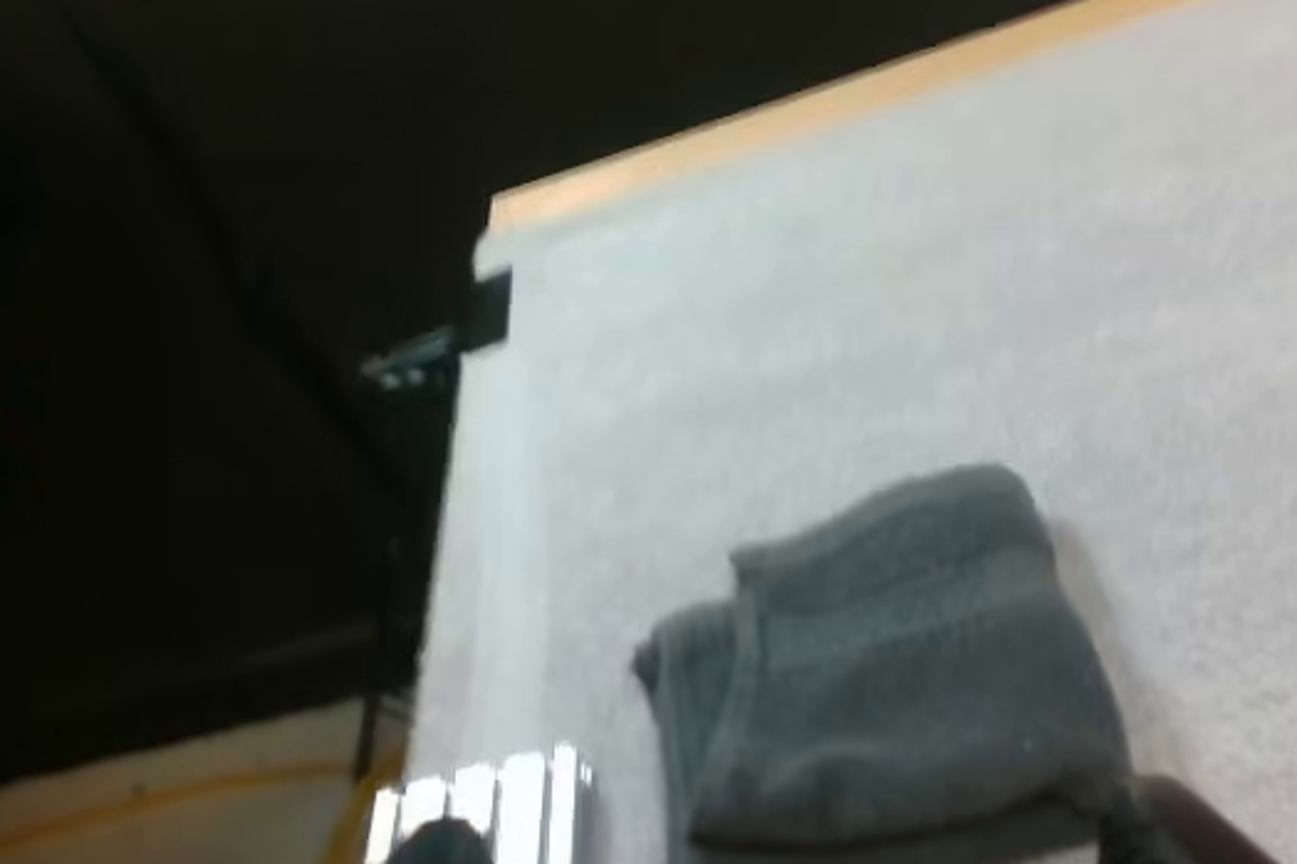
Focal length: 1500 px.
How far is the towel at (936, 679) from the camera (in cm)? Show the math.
True span ≈ 15.1 cm
Opposite edges: (664, 766), (1084, 633)
Span in pixels = sqrt((1084 - 664)^2 + (766 - 633)^2) = 441 px
Distance = focal length * true span / span in pixels = 1500 * 15.1 / 441 = 51.4 cm
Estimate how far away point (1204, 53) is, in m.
0.773
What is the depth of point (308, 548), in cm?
152.3
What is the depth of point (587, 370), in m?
0.753
